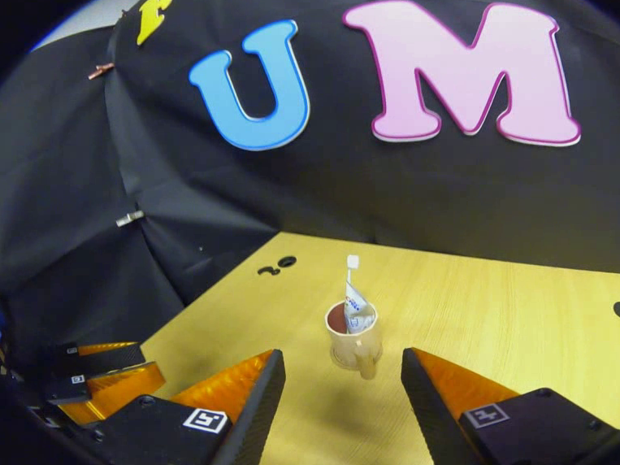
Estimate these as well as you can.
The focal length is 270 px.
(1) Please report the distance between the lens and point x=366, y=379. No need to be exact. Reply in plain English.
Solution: Estimated at 14 in.
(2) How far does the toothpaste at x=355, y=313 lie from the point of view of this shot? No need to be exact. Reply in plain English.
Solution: Close to 13 in.
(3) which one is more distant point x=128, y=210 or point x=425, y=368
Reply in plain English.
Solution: Point x=128, y=210 is deeper.
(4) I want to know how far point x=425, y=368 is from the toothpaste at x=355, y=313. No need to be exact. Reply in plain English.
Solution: Around 9 in.
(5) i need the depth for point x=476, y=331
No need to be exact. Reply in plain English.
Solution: Approximately 14 in.
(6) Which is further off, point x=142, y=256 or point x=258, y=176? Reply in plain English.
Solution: Point x=142, y=256, by depth.
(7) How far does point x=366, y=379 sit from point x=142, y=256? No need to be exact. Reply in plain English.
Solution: Roughly 35 in in a straight line.
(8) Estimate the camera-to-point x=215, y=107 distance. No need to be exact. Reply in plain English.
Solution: Close to 22 in.
